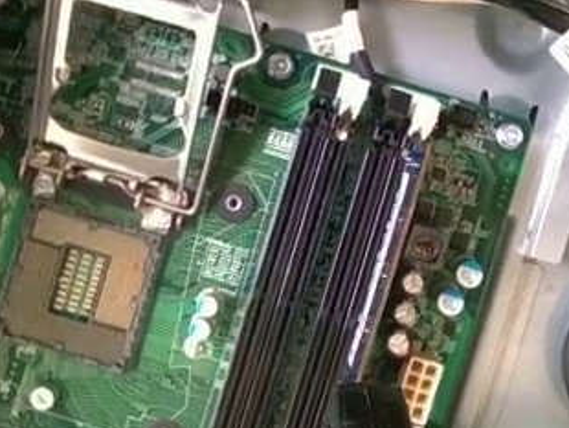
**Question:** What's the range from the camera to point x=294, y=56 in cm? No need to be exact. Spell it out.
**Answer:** twenty-two centimetres

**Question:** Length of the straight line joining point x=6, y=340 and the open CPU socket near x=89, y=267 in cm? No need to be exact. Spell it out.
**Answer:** three centimetres

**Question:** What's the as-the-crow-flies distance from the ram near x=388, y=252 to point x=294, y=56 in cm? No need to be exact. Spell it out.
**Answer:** seven centimetres

